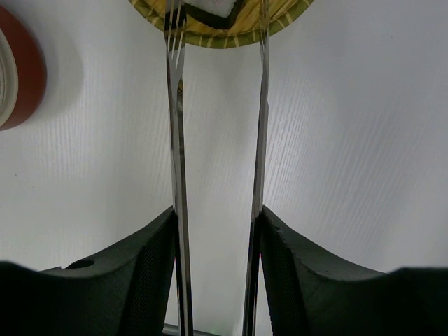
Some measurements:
Q: Tell me the distance from the viewpoint to the yellow plate at x=231, y=36. (in meters) Round it.
A: The yellow plate at x=231, y=36 sits about 0.21 m away.
Q: Gripper pointing at the yellow plate at x=231, y=36 with under 0.05 m of offset from its axis?
A: yes
